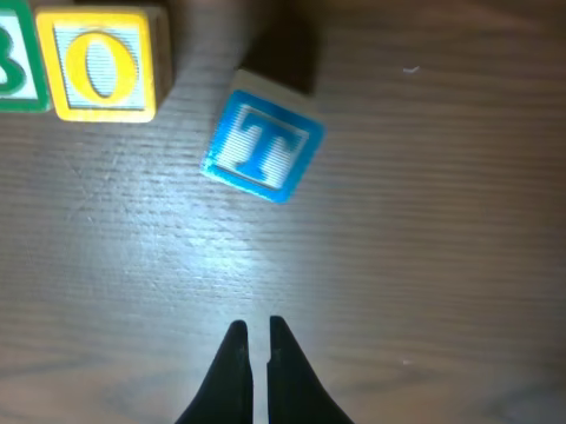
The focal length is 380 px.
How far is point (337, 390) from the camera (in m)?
0.225
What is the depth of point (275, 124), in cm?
11.5
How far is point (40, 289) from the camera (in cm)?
18.6
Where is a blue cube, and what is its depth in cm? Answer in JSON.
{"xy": [267, 139], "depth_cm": 11.7}
